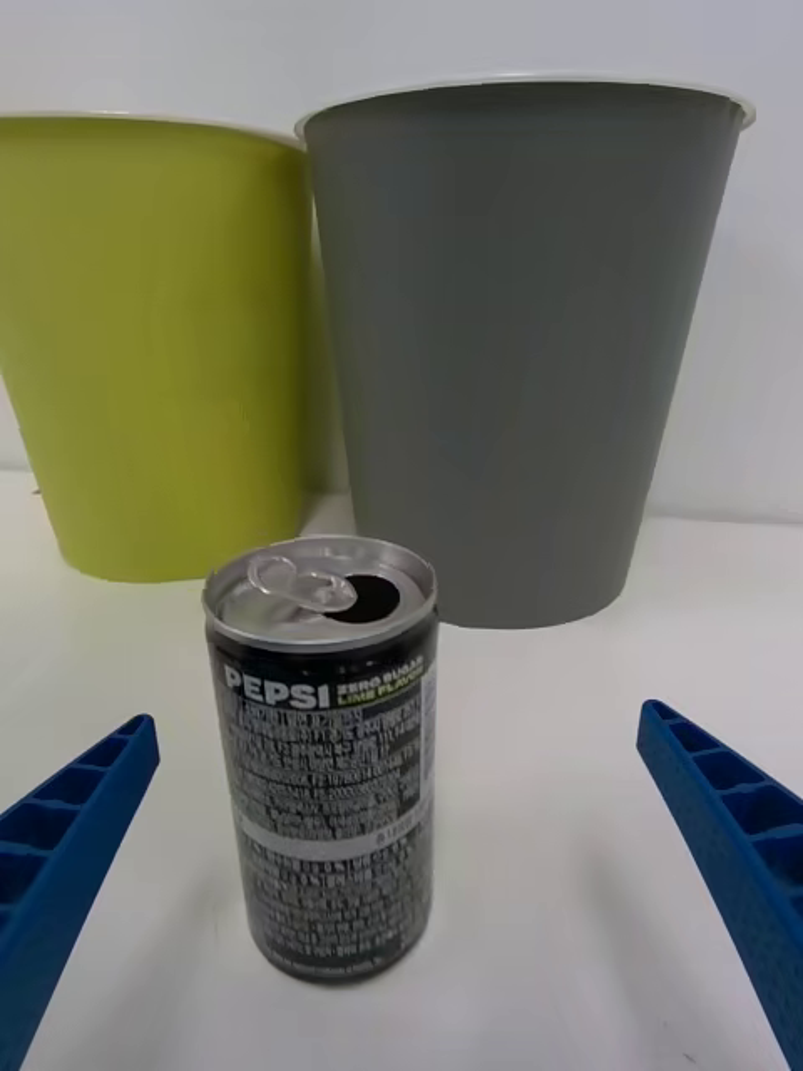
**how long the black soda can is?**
0.111 m

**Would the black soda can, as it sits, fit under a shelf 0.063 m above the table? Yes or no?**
no

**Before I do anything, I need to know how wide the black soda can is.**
0.047 m

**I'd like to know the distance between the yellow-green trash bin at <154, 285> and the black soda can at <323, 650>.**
0.253 m

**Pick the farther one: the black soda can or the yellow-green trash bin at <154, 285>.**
the yellow-green trash bin

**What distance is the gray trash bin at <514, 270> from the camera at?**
0.253 m

